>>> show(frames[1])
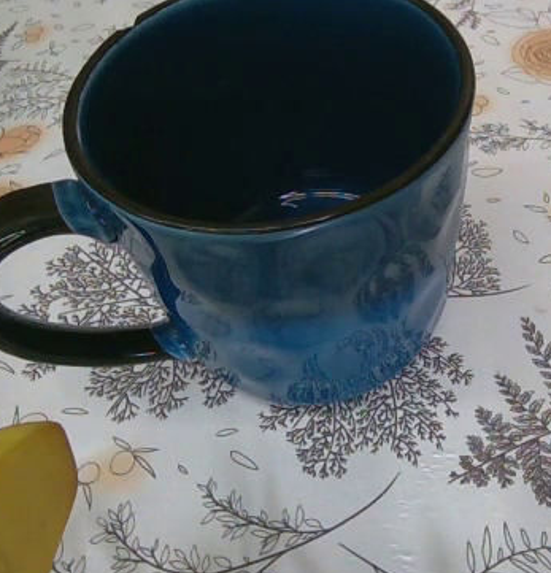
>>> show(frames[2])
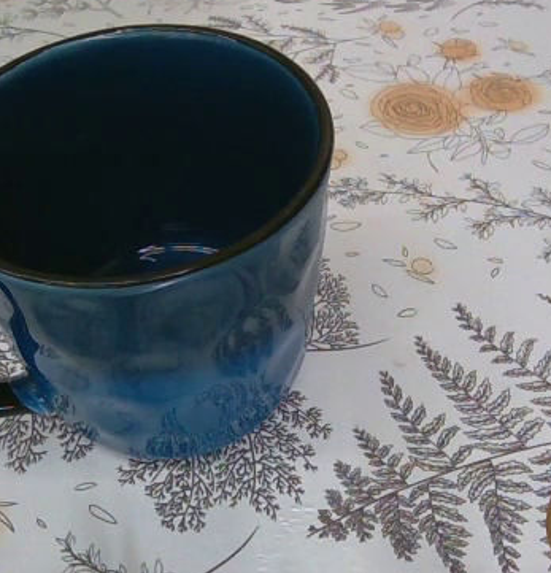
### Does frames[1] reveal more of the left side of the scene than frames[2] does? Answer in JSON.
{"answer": "yes"}

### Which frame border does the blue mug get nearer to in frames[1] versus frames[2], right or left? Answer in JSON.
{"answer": "right"}

